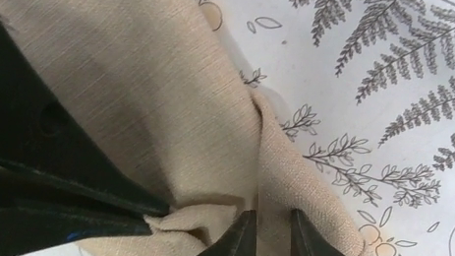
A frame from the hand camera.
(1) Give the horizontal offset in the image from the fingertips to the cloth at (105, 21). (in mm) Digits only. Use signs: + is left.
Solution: +60
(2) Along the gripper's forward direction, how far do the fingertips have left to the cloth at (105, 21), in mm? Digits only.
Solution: 48
